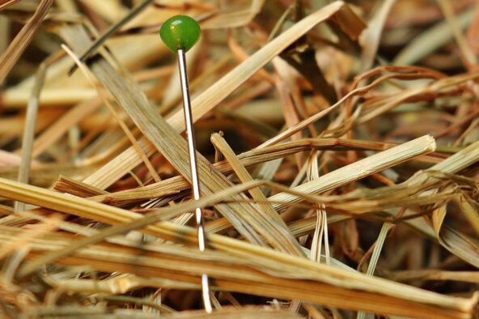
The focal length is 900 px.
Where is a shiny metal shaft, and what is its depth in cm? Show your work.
Location: (194, 171)
Edge pixels: (180, 49), (209, 312)
Span in the image = √((209 - 180)² + (312 - 49)²) = 265 px
True span ≈ 2.7 cm
Depth = focal length × true span / span in the image = 900 × 2.7 / 265 = 9.2 cm
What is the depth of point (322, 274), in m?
0.08
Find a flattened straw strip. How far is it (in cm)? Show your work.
Location: (360, 169)
Edge pixels: (271, 200), (434, 142)
Span in the image = √((434 - 271)² + (200 - 142)²) = 173 px
True span ≈ 1.7 cm
Depth = focal length × true span / span in the image = 900 × 1.7 / 173 = 8.8 cm
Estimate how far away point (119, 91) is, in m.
0.10
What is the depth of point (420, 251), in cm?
11.5
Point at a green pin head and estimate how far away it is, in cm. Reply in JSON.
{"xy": [180, 32], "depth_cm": 9.2}
